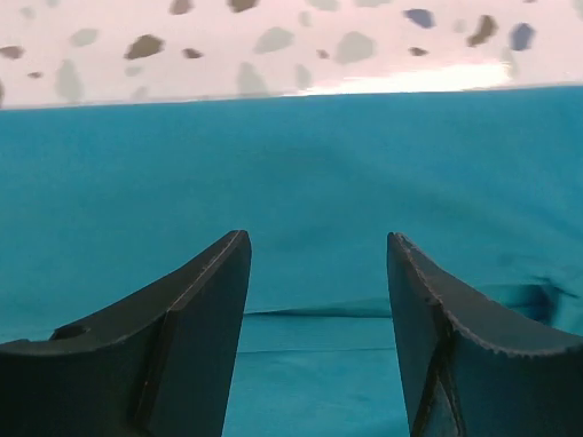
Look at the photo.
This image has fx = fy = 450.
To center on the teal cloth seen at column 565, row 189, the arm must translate right.
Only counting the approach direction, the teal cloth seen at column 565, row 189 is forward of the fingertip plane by 0.070 meters.
